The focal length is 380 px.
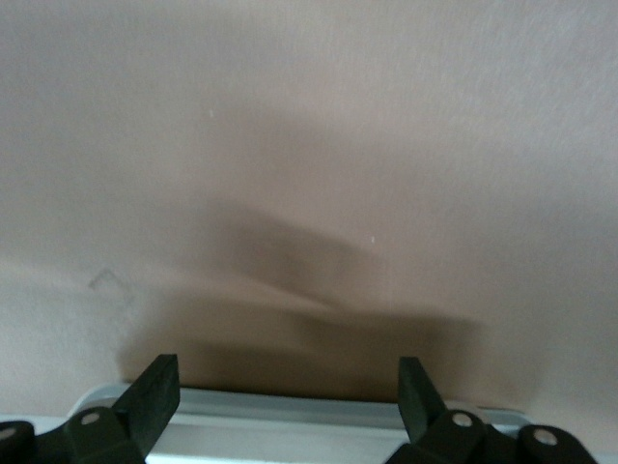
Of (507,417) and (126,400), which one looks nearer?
(126,400)

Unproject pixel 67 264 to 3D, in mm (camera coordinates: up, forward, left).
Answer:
(-16, 211, 139)

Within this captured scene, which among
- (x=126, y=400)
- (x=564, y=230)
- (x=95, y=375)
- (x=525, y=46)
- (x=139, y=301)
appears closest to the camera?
(x=126, y=400)

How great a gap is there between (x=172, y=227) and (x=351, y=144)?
10.1 cm

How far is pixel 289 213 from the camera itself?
0.185m

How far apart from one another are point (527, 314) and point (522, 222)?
5.6 cm

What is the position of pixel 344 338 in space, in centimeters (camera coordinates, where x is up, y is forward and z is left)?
(-6.0, 21.8, -1.9)

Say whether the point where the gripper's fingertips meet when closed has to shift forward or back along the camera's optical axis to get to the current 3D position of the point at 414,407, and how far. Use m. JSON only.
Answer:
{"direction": "back", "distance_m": 0.037}

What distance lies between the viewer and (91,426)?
0.329ft

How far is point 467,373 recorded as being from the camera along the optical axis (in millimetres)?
223

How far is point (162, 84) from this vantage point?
163 mm

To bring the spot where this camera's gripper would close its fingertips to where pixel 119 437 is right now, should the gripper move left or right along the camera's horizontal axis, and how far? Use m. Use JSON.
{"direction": "left", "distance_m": 0.039}

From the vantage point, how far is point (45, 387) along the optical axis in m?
0.260

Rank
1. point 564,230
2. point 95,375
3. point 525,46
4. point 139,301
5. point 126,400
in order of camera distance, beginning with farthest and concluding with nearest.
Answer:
point 95,375, point 139,301, point 564,230, point 525,46, point 126,400

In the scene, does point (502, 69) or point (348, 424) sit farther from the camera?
point (348, 424)

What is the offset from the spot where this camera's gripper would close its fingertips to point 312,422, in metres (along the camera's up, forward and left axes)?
(-0.051, 0.062, -0.011)

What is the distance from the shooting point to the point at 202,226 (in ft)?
0.632

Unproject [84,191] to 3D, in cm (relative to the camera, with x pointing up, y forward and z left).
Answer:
(2.3, 18.9, 11.6)

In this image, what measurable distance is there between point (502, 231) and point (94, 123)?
200 mm

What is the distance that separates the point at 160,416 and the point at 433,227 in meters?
0.141

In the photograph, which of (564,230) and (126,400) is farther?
(564,230)

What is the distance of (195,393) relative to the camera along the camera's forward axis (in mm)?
241

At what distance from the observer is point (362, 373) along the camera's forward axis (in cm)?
23.0

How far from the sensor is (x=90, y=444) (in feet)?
0.306

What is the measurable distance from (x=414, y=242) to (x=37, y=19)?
19.3cm

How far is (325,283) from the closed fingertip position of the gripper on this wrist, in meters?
0.056

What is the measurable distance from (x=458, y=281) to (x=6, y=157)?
0.237 meters
